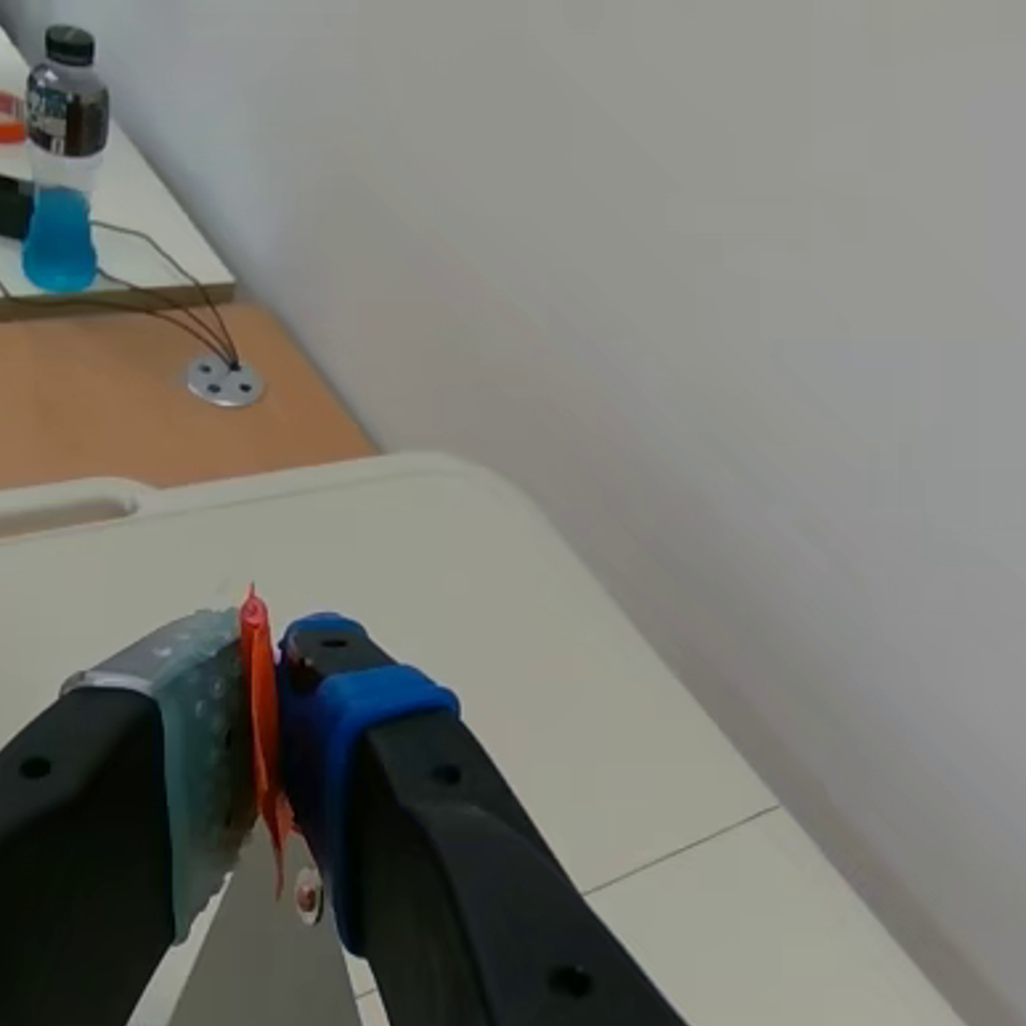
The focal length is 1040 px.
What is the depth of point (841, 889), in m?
0.461
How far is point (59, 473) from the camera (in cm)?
82.3
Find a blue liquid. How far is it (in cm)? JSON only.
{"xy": [59, 258], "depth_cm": 95.9}
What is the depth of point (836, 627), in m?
0.602
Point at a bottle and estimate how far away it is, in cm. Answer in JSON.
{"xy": [67, 91], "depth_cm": 83.8}
